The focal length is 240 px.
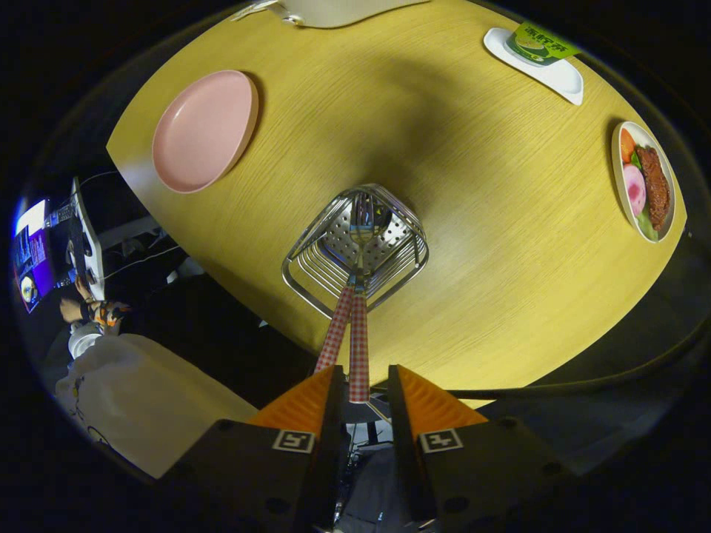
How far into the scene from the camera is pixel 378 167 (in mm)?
219

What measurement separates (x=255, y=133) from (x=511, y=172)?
282 millimetres

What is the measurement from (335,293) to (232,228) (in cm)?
16.6

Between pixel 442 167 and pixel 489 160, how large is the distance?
0.05 metres

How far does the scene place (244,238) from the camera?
0.941 feet

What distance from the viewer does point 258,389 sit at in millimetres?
331

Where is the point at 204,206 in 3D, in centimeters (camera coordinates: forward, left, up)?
(27.9, 20.9, 9.6)

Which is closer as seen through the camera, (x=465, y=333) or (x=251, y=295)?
(x=465, y=333)

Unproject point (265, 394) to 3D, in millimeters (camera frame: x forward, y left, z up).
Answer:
(332, 155, -241)

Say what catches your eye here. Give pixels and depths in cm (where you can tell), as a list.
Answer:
- wood-grain table (482, 222): 21.8 cm
- pink plate (204, 131): 22.5 cm
- wire cutlery holder (356, 248)
- green packet (541, 43)
- white tray (560, 74)

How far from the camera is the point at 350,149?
21.7 centimetres

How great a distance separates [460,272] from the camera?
24.7 centimetres

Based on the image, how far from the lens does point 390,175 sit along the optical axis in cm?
22.0

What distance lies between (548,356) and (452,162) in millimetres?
358

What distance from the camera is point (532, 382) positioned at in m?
0.30

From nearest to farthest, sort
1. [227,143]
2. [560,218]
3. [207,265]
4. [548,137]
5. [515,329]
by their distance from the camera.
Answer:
[548,137] → [560,218] → [227,143] → [515,329] → [207,265]

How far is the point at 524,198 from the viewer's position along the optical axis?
7.64 inches

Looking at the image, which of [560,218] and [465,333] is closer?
[560,218]
